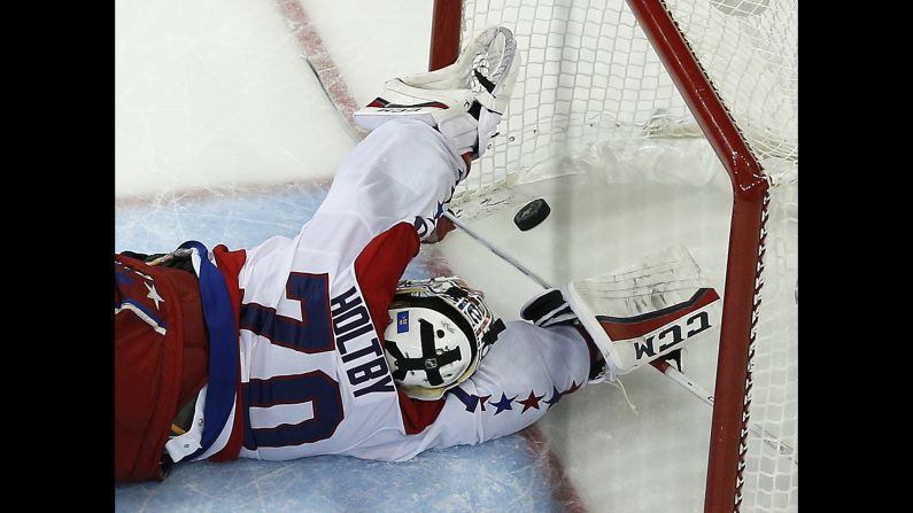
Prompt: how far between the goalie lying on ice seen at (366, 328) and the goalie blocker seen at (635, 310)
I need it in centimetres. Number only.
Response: 59.0

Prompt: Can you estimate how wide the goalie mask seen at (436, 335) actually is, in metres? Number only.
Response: 0.253

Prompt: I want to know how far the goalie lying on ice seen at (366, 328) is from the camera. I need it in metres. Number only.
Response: 3.217

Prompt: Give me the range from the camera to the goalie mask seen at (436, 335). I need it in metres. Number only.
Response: 3.240

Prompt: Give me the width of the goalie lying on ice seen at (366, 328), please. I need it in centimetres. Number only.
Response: 60.1

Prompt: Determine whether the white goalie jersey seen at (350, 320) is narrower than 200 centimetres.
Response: yes

